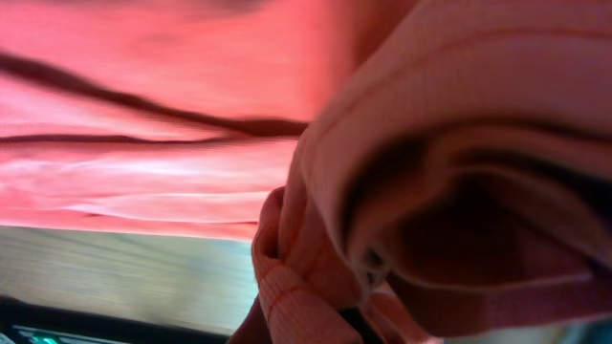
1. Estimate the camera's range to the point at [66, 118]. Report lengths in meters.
0.163m
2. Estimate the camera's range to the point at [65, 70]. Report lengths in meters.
0.145m
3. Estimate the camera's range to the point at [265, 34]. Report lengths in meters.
0.123m
